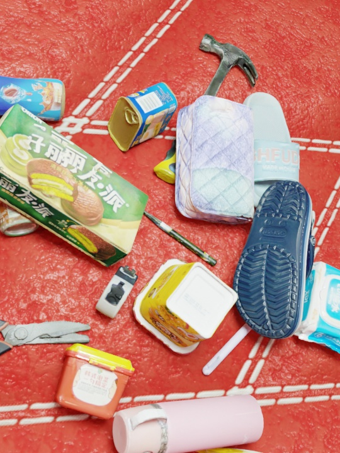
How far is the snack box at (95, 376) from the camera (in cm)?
75.3
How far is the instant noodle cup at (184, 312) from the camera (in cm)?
80.0
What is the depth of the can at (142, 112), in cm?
92.9
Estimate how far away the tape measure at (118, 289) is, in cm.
81.5
